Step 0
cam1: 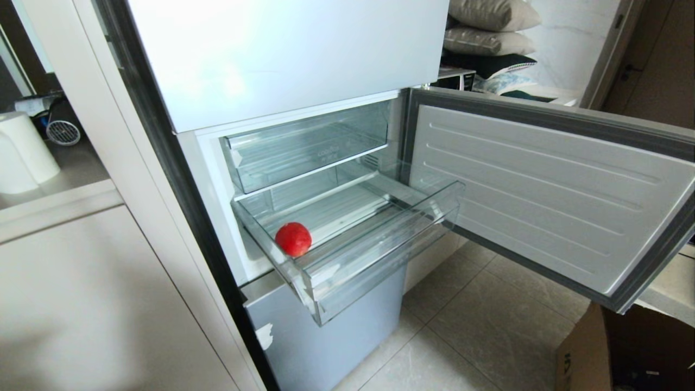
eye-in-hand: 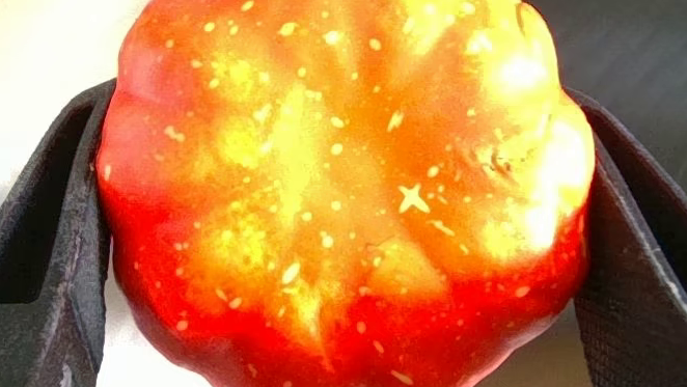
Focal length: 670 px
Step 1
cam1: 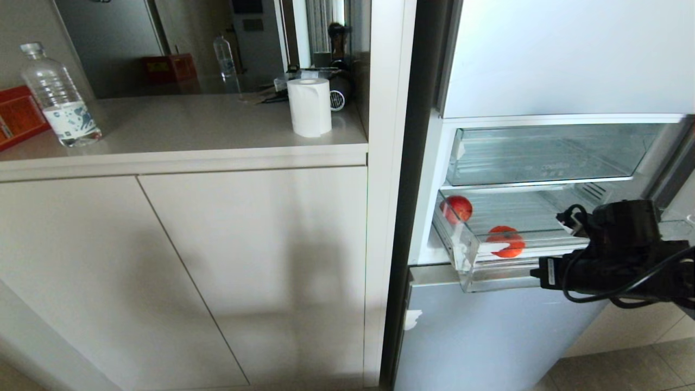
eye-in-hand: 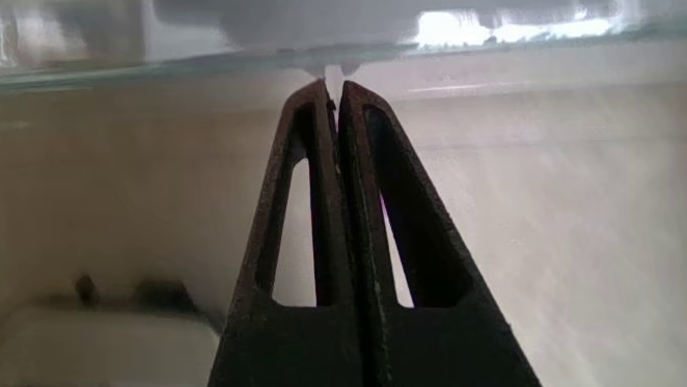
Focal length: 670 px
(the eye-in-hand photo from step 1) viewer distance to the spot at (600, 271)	40.0 inches
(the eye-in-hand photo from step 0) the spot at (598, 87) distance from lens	10.5 inches
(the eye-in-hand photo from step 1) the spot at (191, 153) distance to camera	41.0 inches
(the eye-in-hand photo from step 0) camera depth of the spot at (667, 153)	10.1 inches
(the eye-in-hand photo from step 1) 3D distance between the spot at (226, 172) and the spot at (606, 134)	22.3 inches
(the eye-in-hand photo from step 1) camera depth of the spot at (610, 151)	39.7 inches
